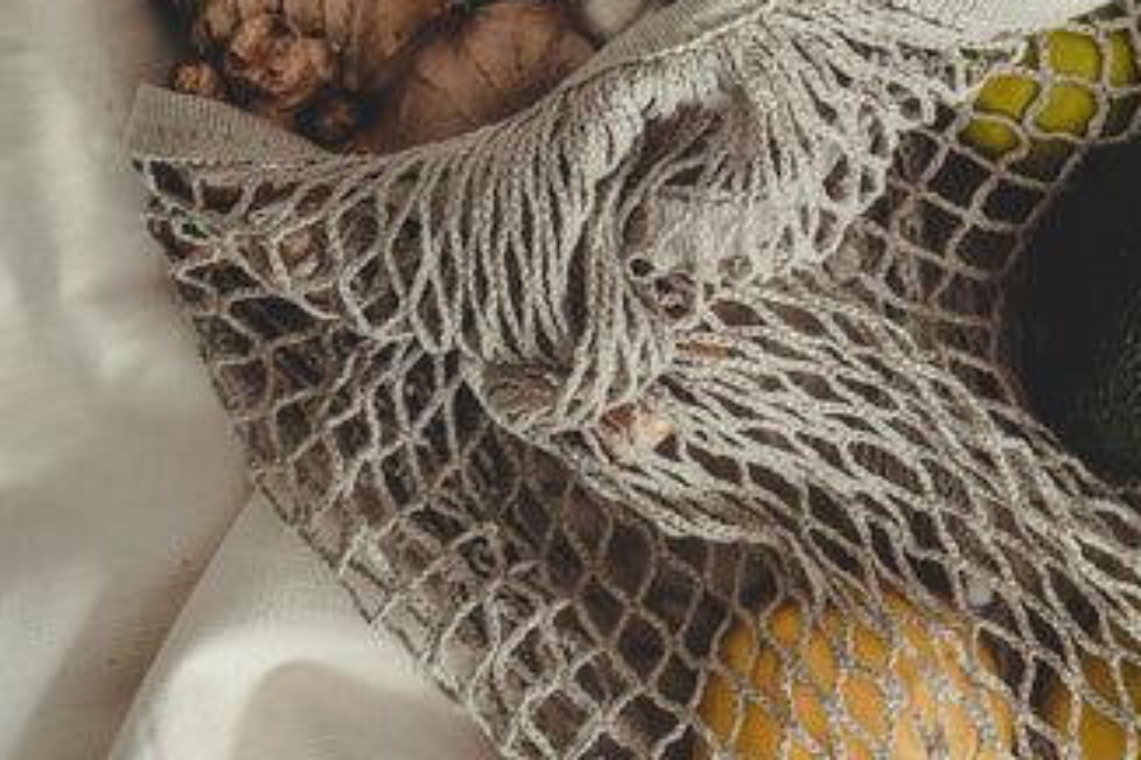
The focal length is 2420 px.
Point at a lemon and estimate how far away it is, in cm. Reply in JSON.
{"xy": [1051, 99], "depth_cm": 61.5}
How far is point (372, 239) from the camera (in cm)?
61.1
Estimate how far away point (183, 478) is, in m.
0.64
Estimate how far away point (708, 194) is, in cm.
59.5
